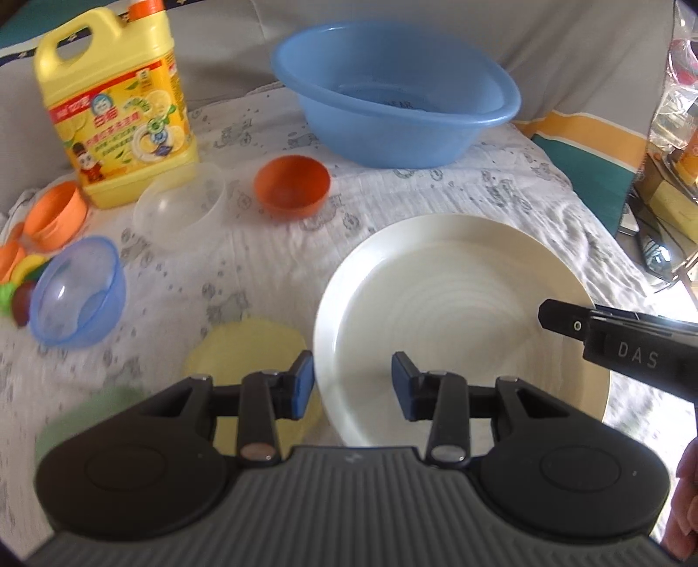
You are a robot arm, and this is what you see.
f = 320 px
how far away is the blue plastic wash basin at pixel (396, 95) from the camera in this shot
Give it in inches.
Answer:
Looking through the camera, the blue plastic wash basin at pixel (396, 95) is about 16.2 inches away.
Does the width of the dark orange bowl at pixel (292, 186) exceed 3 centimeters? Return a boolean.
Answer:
True
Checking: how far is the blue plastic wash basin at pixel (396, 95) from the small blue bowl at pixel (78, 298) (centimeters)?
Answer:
As the crow flies, the blue plastic wash basin at pixel (396, 95) to the small blue bowl at pixel (78, 298) is 46.8 centimeters.
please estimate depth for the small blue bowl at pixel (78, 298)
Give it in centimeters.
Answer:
From where the picture was taken, the small blue bowl at pixel (78, 298) is about 22.7 centimeters away.
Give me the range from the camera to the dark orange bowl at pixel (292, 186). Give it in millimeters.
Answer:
From the viewpoint of this photo, the dark orange bowl at pixel (292, 186) is 288 millimeters away.
